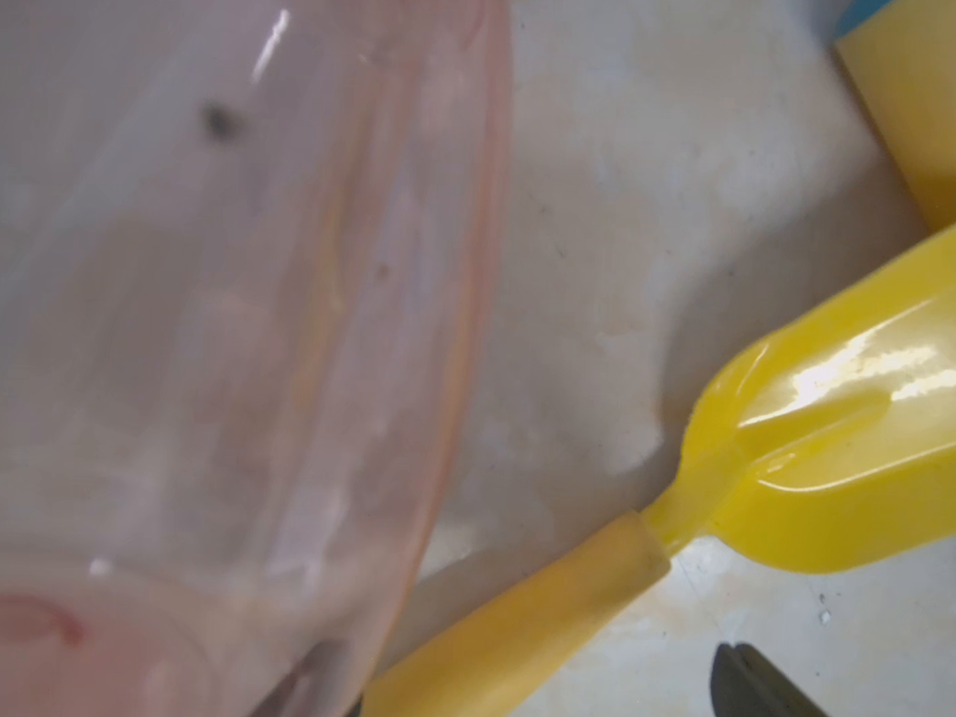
**how far is the bottle seen at (137,320) in front of gripper along the direction its pointing**
2.8 cm

**Please tell me how far I should go up or down in the gripper frame to center on the bottle seen at (137,320).**
up: 5.9 cm

**What is the lateral distance, with direction, from the gripper tips to the bottle seen at (137,320)?**
left: 8.0 cm

